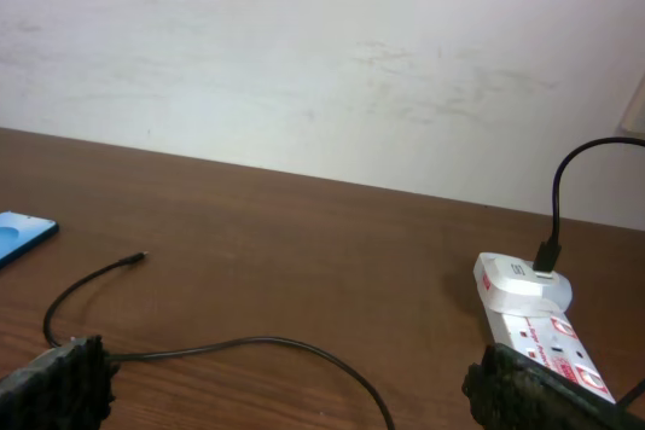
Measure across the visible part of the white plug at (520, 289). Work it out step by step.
Actual size ≈ 5.0 cm
Edge pixels: (514, 315), (528, 262)
Size in pixels = √((528 − 514)² + (315 − 262)²) = 55 px
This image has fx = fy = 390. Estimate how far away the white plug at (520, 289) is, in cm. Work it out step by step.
Depth = focal length × actual size / size in pixels = 390 × 5.0 / 55 = 35.5 cm
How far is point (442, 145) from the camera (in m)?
0.58
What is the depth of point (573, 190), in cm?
57.1
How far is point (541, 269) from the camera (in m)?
0.34
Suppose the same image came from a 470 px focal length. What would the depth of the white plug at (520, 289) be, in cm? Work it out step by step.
Depth = focal length × actual size / size in pixels = 470 × 5.0 / 55 = 42.7 cm
